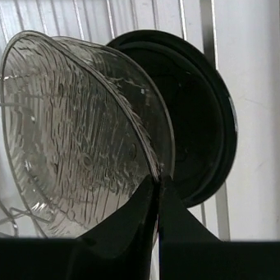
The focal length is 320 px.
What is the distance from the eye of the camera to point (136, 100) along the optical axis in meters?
0.169

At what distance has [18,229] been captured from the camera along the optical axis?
298 mm

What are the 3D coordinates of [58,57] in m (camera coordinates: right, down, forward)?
(-0.042, -0.043, 0.173)

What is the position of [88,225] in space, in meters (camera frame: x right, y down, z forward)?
(-0.029, 0.048, 0.184)

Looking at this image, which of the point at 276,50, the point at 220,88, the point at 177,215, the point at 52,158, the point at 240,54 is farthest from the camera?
the point at 276,50

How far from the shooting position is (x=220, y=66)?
0.421 m

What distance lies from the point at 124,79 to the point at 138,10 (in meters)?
0.192

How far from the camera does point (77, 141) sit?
0.178m

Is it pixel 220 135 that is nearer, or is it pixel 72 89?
pixel 72 89

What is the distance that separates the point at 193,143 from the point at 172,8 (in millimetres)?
193

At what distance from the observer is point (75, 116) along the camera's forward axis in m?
0.175

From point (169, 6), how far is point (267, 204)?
14.55 inches

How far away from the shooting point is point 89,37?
0.311 meters

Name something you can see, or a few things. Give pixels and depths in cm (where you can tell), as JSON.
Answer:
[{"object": "clear plate", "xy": [81, 138]}, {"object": "black plate", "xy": [196, 125], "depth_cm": 23.5}]

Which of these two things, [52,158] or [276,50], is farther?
[276,50]

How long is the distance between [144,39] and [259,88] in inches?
11.66

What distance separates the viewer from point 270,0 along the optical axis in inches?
18.26

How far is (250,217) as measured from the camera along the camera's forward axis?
51.2 cm
